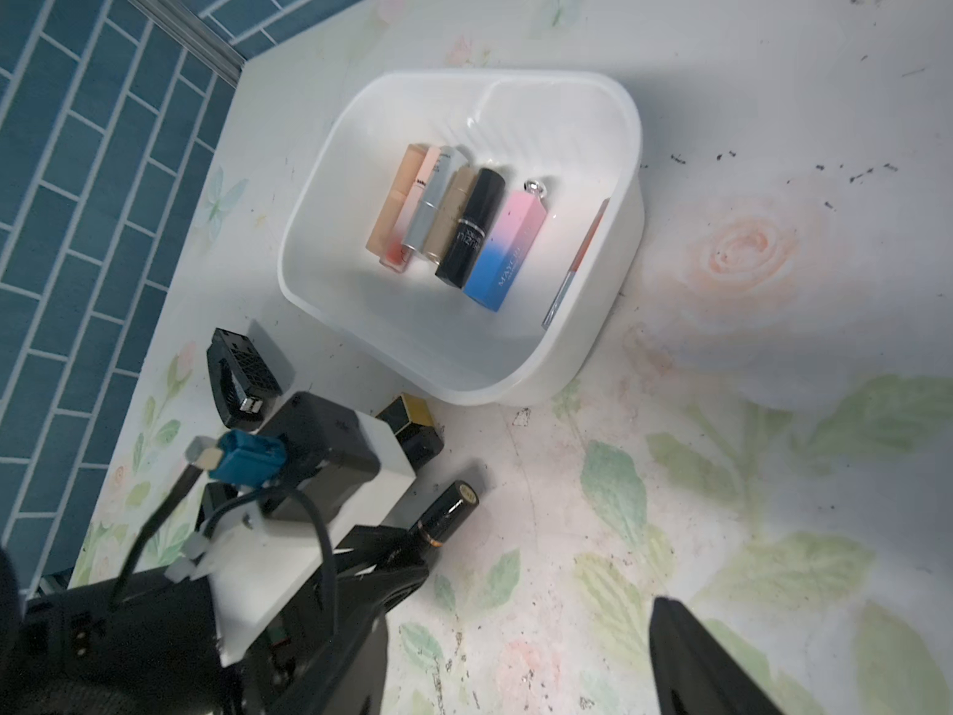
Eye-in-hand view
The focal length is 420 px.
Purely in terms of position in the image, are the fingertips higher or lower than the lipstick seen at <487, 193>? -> Lower
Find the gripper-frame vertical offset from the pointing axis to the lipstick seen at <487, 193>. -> Up 6.9 cm
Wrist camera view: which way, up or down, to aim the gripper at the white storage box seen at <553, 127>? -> Up
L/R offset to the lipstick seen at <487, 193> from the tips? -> Left 1.6 cm
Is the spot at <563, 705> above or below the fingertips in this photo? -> Below
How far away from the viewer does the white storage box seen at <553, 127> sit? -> 24.5 cm
